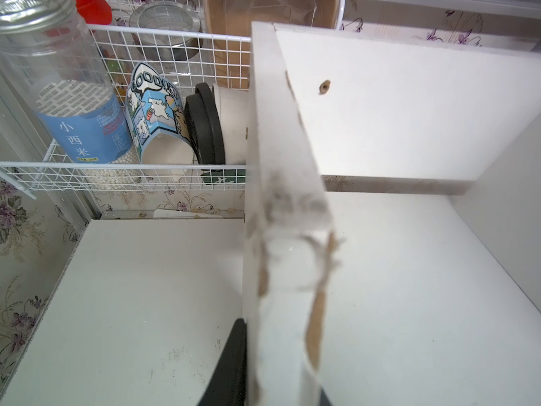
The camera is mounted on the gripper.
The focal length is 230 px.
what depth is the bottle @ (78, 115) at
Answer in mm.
Somewhere near 171 mm.
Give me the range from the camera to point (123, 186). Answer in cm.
I'd estimate 24 cm.
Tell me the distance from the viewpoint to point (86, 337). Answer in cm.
Approximately 32 cm.
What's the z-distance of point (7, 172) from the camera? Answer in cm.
20 cm.
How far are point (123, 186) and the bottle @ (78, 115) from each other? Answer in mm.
Around 84 mm.
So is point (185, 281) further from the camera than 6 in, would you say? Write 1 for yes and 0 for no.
1
